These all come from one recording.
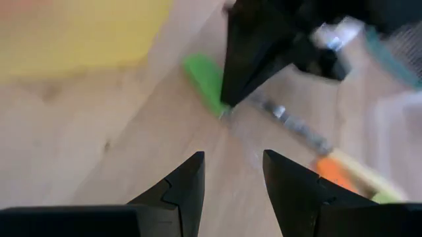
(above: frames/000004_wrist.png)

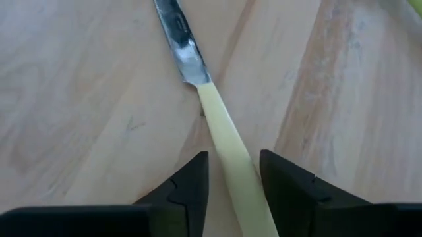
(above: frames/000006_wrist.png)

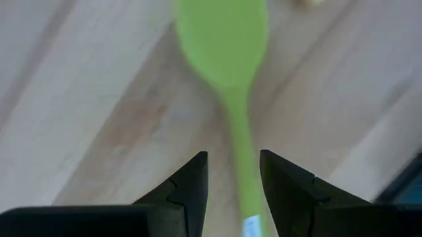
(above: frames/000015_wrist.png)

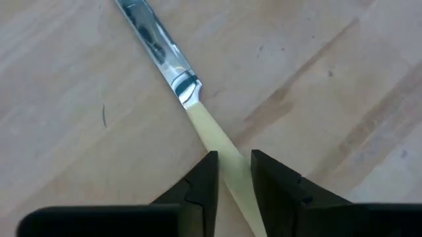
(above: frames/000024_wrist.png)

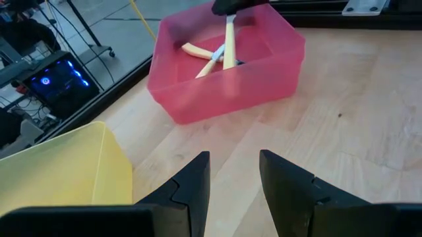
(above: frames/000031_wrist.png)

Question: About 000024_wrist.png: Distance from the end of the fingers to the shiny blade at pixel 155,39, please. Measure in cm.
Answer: I'd put it at 7.6 centimetres.

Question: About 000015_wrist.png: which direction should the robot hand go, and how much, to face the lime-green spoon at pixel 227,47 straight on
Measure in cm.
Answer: Roughly 0.3 centimetres to the left and 5.4 centimetres up.

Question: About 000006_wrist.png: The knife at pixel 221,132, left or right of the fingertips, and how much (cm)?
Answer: My estimate is 0.5 centimetres to the left.

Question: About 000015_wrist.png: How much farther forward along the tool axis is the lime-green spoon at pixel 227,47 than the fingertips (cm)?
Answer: I'd say 1.4 centimetres.

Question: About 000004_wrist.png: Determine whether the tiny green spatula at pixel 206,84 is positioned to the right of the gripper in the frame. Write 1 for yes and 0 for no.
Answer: 0

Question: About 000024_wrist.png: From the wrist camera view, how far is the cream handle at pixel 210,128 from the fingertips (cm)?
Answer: 1.9 centimetres in a straight line.

